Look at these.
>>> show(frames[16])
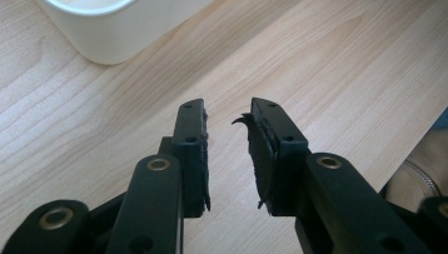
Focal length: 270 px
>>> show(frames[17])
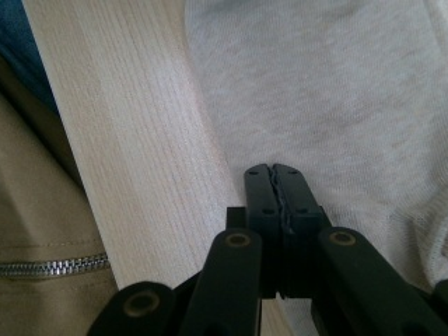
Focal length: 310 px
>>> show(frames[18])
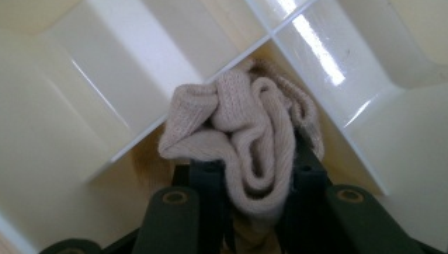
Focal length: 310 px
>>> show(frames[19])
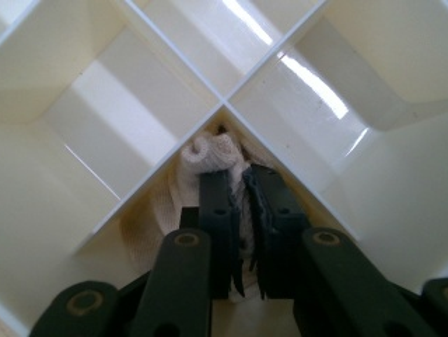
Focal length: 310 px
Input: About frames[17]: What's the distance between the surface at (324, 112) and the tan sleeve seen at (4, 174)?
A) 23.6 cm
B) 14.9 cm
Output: B
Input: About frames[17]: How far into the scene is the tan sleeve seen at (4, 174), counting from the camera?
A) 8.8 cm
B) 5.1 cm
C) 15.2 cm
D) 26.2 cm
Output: C
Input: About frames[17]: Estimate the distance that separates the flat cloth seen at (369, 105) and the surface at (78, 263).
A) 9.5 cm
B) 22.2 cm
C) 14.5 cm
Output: C
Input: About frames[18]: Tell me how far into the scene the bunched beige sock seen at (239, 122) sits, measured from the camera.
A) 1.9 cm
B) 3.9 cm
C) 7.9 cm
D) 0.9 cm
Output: C
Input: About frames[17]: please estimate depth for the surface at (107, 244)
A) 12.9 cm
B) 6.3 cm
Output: A
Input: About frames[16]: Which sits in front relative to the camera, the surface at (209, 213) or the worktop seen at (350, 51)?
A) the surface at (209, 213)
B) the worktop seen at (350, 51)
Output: A
